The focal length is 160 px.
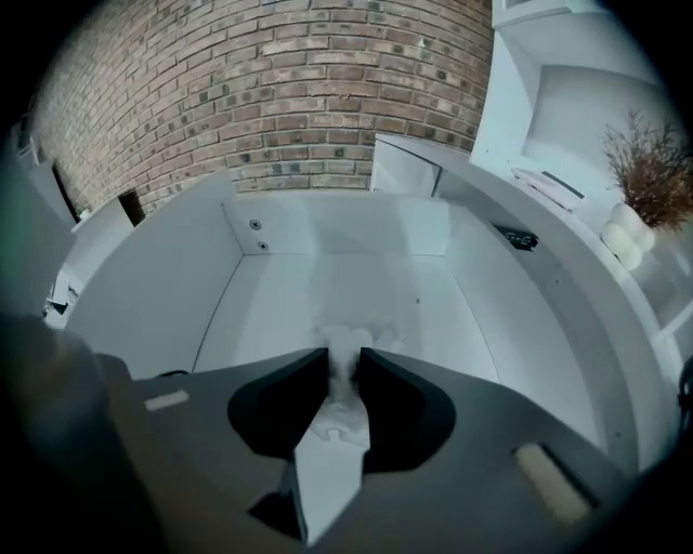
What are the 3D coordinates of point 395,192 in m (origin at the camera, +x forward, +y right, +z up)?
(0.291, 0.094, 0.155)

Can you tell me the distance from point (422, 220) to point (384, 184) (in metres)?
0.240

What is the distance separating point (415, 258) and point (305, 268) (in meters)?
0.135

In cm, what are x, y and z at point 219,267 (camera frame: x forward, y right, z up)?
(15.9, -14.6, 0.5)

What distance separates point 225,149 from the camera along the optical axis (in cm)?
48.7

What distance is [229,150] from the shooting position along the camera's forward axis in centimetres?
49.4

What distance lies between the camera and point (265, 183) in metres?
0.623

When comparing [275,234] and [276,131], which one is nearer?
[275,234]

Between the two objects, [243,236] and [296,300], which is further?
[243,236]

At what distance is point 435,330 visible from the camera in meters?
0.133

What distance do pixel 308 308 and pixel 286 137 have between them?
0.675m

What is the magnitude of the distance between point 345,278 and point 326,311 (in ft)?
0.142

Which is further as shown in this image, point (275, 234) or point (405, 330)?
point (275, 234)

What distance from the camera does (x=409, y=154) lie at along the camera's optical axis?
0.217 meters

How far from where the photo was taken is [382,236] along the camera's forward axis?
19.0 cm

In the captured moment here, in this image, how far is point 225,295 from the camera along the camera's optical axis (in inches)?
6.34

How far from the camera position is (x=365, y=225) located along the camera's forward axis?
0.597ft
